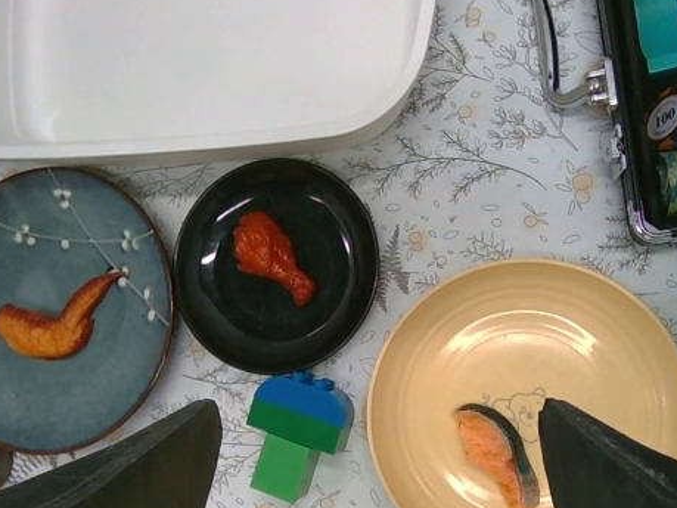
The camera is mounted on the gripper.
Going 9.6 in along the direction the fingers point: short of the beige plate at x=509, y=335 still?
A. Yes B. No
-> B. No
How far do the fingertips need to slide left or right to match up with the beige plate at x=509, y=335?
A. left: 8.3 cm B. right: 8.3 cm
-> B. right: 8.3 cm
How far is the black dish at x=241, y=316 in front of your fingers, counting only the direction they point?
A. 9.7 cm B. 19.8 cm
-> B. 19.8 cm
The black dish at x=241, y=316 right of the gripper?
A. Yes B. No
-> B. No
